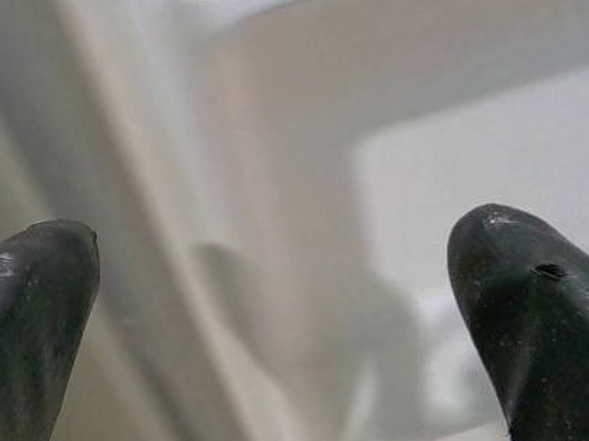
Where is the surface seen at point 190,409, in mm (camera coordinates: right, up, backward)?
(-62, -114, -335)

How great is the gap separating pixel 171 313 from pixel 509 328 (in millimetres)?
209

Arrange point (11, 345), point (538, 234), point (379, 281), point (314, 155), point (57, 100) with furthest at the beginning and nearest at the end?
point (379, 281)
point (314, 155)
point (57, 100)
point (538, 234)
point (11, 345)

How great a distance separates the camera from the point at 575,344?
0.07m

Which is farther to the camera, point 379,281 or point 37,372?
point 379,281

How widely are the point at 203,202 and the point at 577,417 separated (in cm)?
17.9

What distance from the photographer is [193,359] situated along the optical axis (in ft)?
0.96

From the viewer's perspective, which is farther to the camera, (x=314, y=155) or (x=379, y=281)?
(x=379, y=281)

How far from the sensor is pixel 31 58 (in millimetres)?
195

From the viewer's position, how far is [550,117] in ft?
0.87

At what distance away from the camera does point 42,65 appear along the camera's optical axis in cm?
19.5

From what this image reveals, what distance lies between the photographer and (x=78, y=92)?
7.89 inches

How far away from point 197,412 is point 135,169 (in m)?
0.18

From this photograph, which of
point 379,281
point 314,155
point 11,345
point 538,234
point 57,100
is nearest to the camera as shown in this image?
point 11,345

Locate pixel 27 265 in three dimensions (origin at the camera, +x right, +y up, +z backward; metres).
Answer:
(-0.035, -0.006, -0.072)

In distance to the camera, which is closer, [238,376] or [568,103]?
[568,103]

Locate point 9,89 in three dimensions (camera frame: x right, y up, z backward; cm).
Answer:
(-11.2, 5.2, -21.2)

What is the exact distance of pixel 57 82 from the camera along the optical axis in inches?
7.80

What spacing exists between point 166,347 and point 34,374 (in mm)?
231

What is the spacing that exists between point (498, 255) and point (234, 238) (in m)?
0.17

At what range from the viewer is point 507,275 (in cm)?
8.3

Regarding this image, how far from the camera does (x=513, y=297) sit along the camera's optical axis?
0.269 ft
